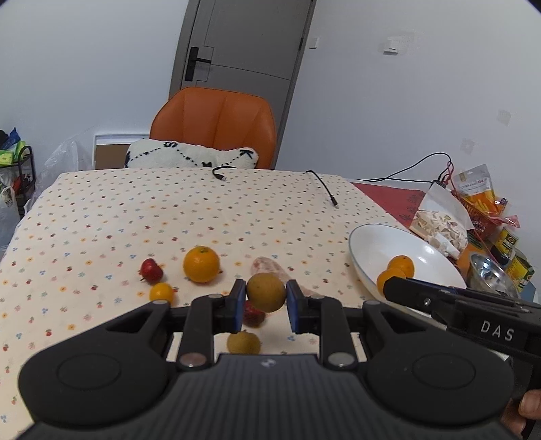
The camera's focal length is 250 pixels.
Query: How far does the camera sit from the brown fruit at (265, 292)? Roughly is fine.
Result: ~6 in
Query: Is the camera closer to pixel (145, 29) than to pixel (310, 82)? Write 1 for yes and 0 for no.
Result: 1
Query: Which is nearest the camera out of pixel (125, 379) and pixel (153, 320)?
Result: pixel (125, 379)
